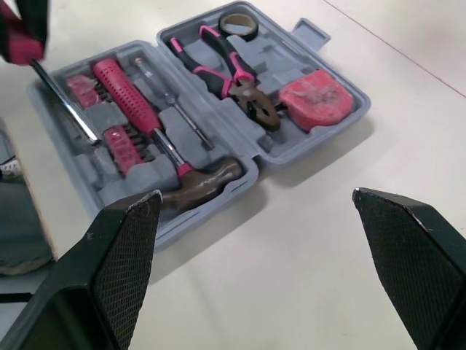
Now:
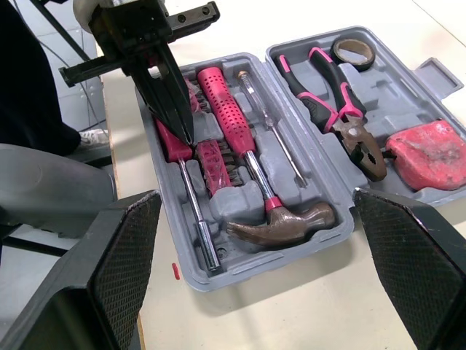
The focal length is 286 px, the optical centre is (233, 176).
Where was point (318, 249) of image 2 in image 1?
[229, 198]
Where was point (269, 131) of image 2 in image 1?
[171, 107]
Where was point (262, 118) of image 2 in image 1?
[163, 97]
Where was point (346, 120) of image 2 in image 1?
[240, 84]
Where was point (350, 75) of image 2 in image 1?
[238, 45]
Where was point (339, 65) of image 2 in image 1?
[227, 38]
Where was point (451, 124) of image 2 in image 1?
[328, 71]
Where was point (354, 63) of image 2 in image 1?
[240, 34]
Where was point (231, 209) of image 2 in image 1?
[145, 183]
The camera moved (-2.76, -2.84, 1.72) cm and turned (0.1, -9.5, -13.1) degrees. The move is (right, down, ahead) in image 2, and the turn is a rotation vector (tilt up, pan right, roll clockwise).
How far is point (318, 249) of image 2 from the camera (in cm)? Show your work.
In image 1: (229, 198)
Lens distortion: small
Without the rotation = (229, 198) rotated by (-0.1, 9.5, 13.1) degrees = (271, 203)
Shift in x = 271 - 318 = -47 px
Pixels from centre = 271 - 233 = 38 px
Depth = (focal length × move right - pixels from centre × move ahead) / shift = (286 × (-2.76) - 38 × 1.72) / (-47) = (-789.36 - 65.36) / (-47) = -854.72 / (-47) = 18.2 cm
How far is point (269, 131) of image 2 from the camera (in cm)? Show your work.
In image 1: (171, 107)
Lens distortion: small
Without the rotation = (171, 107) rotated by (-0.1, 9.5, 13.1) degrees = (236, 102)
Shift in x = 236 - 269 = -33 px
Pixels from centre = 236 - 233 = 3 px
Depth = (focal length × move right - pixels from centre × move ahead) / shift = (286 × (-2.76) - 3 × 1.72) / (-33) = (-789.36 - 5.16) / (-33) = -794.52 / (-33) = 24.1 cm
